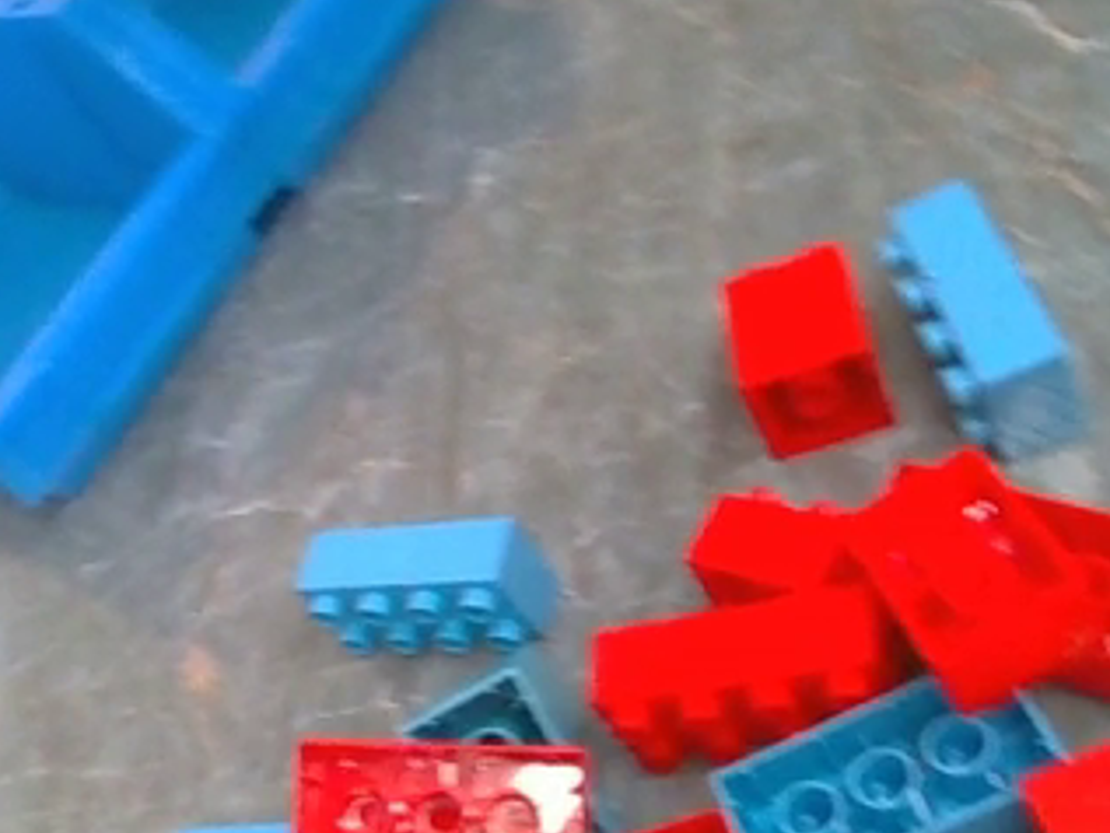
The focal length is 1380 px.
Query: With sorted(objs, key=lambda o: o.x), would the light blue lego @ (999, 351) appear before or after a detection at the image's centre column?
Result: after
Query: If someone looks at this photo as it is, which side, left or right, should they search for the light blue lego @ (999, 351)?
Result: right
